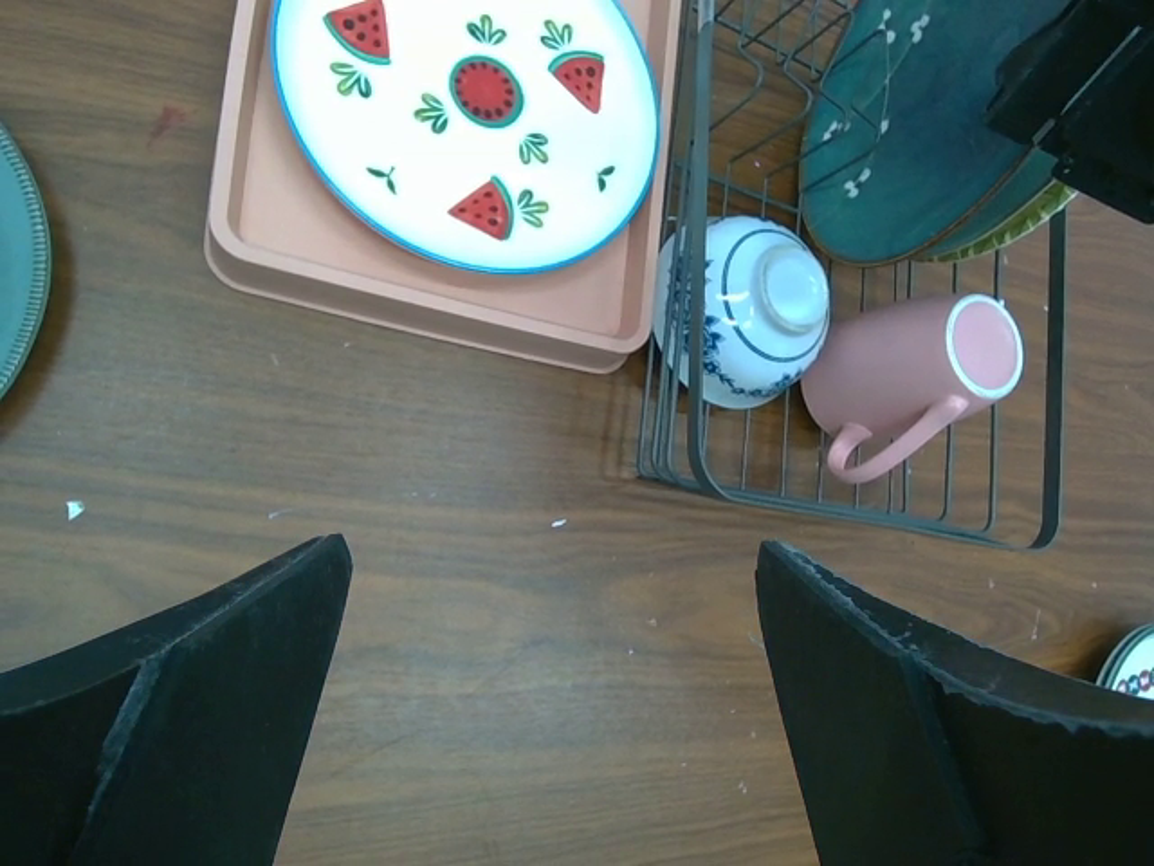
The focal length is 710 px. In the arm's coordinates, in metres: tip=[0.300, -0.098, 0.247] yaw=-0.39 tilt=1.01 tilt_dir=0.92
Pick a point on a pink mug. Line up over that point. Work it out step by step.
Pink mug: at (911, 368)
Spot straight below the gripper: (395, 533)
Gap right in the image ~ 0.263 m
Gap up in the image ~ 0.090 m
Image right, in the arm's axes = (cos(yaw), sin(yaw)) = (cos(-0.39), sin(-0.39)) = (0.925, -0.380)
Image up, in the arm's axes = (-sin(yaw), cos(yaw)) = (0.380, 0.925)
Move = gap right * image right + gap up * image up = 0.263 * (0.925, -0.380) + 0.090 * (0.380, 0.925) = (0.277, -0.017) m
Goal = tip + move = (0.300, -0.098) + (0.277, -0.017) = (0.577, -0.115) m
Distance to move = sqrt(0.277**2 + (-0.017)**2) = 0.278 m
Already lined up (within 0.02 m)? 0.278 >= 0.02, so no
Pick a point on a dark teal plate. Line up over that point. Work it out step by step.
Dark teal plate: at (907, 175)
Spot straight below the gripper: (395, 533)
Gap right in the image ~ 0.270 m
Gap up in the image ~ 0.204 m
Image right, in the arm's axes = (cos(yaw), sin(yaw)) = (cos(-0.39), sin(-0.39)) = (0.925, -0.380)
Image up, in the arm's axes = (-sin(yaw), cos(yaw)) = (0.380, 0.925)
Move = gap right * image right + gap up * image up = 0.270 * (0.925, -0.380) + 0.204 * (0.380, 0.925) = (0.327, 0.086) m
Goal = tip + move = (0.300, -0.098) + (0.327, 0.086) = (0.627, -0.012) m
Distance to move = sqrt(0.327**2 + 0.086**2) = 0.338 m
Already lined up (within 0.02 m)? 0.338 >= 0.02, so no
